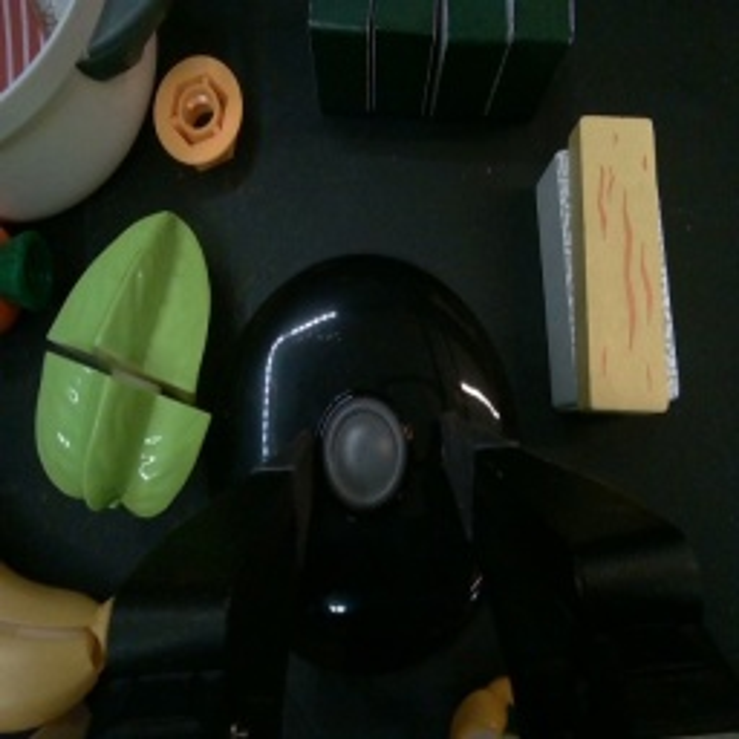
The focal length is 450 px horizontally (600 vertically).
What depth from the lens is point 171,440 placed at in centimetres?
14.1

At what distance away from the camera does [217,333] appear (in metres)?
0.174

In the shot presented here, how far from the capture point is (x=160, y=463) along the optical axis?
14.1 cm

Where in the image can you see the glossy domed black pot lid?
(370, 477)

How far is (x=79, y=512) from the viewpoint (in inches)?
6.72

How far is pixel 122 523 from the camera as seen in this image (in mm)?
170

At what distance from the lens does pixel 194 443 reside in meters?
0.142

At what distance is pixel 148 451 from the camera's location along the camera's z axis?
0.141 m

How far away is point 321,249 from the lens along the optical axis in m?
0.178
